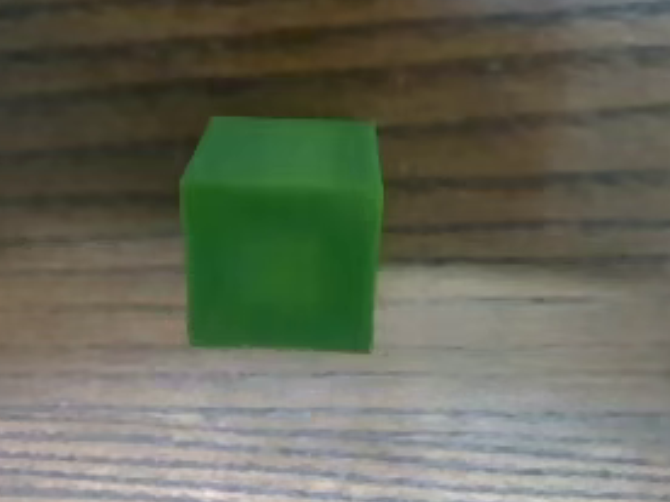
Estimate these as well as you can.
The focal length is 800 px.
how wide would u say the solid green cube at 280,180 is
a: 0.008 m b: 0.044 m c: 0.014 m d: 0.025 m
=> d
